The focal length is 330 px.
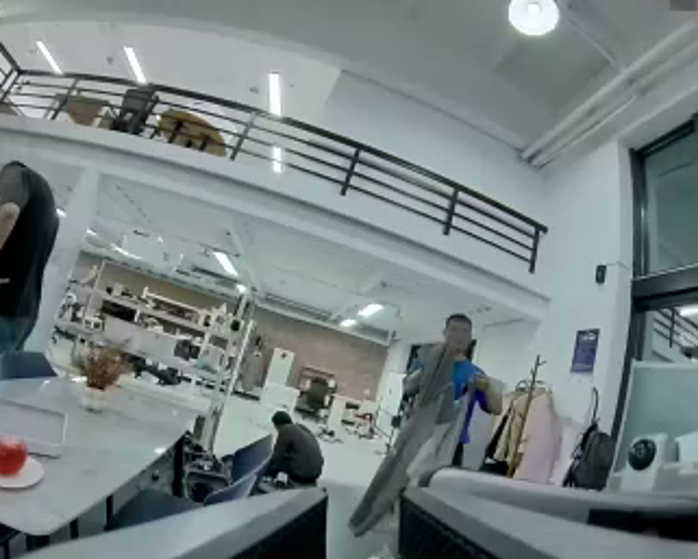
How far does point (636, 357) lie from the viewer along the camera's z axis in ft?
8.131

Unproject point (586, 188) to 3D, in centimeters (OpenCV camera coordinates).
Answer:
(278.8, -118.0, 341.0)

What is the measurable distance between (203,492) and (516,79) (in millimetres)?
5588

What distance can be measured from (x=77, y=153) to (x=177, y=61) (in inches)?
103.39

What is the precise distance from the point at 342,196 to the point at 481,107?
2562 mm

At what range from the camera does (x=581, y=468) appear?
6.302 feet

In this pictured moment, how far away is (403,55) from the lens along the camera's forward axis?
12.675 ft

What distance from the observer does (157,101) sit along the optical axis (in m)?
3.514

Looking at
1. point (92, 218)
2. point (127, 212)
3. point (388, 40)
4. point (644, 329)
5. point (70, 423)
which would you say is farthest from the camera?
point (127, 212)

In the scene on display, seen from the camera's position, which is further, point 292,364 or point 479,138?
point 292,364

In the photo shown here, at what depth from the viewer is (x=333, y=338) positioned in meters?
6.442

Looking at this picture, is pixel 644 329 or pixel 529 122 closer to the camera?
pixel 644 329

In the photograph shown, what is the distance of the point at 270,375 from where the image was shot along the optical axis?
6.086 m

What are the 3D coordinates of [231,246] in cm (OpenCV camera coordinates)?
(-173.7, -51.0, 479.9)

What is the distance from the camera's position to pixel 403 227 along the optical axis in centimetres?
337.3

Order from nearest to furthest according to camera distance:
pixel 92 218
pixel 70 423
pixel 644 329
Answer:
1. pixel 70 423
2. pixel 644 329
3. pixel 92 218

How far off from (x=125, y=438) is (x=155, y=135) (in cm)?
393.9

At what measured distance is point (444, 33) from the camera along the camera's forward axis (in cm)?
355.1

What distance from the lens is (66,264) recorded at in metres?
2.734

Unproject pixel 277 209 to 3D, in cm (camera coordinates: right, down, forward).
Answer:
(-70.2, -69.3, 323.0)

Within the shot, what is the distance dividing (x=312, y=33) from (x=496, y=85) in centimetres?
245.9

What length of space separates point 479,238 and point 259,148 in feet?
8.793

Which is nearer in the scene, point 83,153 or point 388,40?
point 83,153
